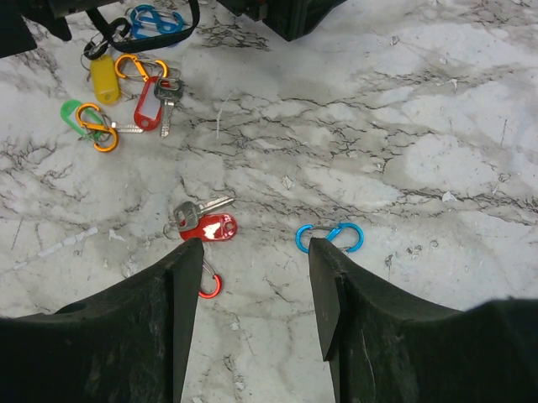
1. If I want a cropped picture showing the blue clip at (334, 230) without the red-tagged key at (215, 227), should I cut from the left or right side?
left
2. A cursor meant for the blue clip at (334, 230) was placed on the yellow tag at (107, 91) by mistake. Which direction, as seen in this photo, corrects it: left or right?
right
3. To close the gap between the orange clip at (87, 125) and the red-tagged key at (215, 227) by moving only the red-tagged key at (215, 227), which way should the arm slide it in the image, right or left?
left
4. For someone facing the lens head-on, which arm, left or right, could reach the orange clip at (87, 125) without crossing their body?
right
